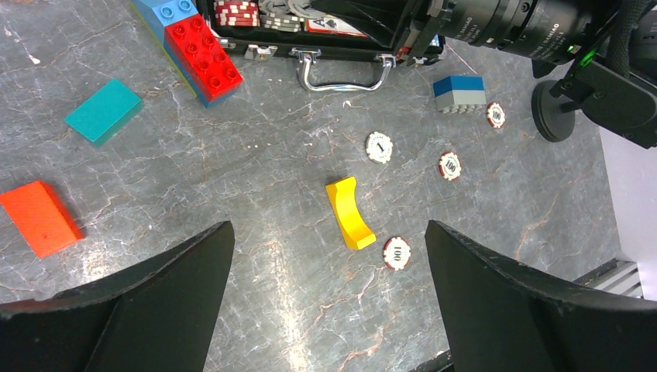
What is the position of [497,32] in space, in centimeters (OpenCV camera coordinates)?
(11.7, -11.1, 23.9)

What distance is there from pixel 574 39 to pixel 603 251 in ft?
1.924

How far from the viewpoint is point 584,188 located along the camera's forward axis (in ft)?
2.063

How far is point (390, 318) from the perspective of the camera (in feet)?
1.308

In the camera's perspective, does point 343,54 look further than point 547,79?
No

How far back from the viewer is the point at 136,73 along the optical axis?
0.296 meters

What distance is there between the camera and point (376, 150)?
1.332 ft

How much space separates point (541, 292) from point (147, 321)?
0.090 metres

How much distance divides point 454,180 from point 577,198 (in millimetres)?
319

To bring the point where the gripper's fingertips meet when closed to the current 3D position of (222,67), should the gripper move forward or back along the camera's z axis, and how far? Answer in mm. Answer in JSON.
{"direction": "forward", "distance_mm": 134}

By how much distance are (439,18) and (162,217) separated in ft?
0.896

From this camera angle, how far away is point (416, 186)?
435 millimetres

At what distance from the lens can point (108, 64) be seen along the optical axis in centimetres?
28.6

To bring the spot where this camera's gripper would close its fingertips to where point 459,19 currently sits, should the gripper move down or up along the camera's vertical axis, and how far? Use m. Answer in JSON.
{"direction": "up", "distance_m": 0.137}

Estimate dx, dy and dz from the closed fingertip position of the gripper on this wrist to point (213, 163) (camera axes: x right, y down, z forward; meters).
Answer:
(-0.113, -0.041, 0.171)

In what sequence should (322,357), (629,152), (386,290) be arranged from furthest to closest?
1. (629,152)
2. (386,290)
3. (322,357)

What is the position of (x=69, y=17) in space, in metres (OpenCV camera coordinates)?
(-0.220, -0.141, 0.276)

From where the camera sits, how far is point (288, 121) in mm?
360

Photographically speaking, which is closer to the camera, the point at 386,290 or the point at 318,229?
the point at 318,229

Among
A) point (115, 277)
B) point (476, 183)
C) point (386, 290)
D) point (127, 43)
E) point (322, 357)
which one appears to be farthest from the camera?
point (476, 183)

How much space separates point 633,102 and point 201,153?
335mm

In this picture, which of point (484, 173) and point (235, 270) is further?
point (484, 173)

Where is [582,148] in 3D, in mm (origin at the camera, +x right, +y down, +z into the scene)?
(475, -75, 637)

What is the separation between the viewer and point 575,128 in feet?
2.069

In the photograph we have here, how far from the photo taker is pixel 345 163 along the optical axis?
388mm

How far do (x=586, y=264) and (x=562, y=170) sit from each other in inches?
7.03

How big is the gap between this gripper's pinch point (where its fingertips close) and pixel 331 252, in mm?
228
